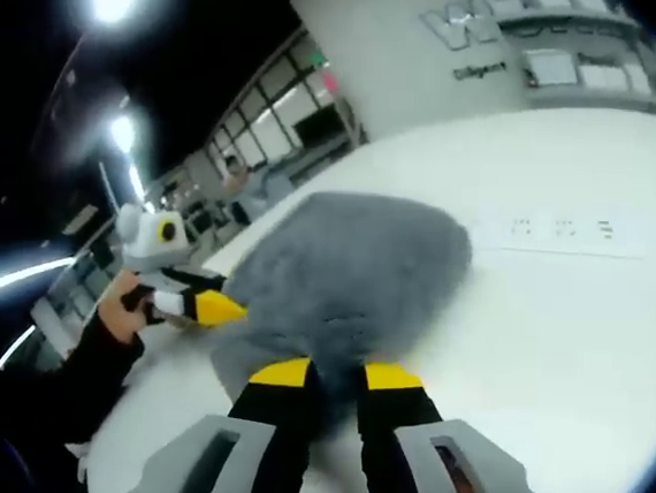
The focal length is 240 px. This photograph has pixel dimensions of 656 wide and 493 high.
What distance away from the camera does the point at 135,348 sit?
0.24 meters

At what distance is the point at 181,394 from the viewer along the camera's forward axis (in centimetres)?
19.9

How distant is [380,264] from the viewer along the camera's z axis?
0.14 meters

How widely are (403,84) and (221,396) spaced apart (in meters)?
3.15

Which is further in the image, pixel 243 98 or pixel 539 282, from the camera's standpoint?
pixel 243 98

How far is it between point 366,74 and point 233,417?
11.073ft

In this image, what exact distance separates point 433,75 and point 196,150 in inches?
236.23

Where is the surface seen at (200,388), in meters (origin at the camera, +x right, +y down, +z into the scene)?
(-0.132, 0.146, 0.197)

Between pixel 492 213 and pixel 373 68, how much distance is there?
312.9cm

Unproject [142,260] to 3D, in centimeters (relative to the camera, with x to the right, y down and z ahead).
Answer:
(-21.9, 1.6, 22.7)

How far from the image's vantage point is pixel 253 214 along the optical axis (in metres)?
2.79

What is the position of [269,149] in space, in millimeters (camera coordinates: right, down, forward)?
(-1329, -2229, 5178)

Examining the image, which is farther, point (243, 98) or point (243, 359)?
point (243, 98)

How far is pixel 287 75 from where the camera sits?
11.864 ft

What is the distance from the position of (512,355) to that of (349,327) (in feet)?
0.32

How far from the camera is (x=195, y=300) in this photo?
0.667 ft

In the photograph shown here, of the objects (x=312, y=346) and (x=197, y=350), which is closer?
(x=312, y=346)

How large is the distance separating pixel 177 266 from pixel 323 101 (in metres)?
4.17

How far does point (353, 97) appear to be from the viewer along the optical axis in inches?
112.65

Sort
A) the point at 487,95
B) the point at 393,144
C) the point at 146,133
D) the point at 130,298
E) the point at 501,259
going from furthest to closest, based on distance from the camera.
the point at 146,133, the point at 487,95, the point at 393,144, the point at 130,298, the point at 501,259

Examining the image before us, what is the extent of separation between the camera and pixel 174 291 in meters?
0.21

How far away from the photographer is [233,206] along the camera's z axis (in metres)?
3.34

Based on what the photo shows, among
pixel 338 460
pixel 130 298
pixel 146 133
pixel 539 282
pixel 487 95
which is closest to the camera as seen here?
pixel 338 460
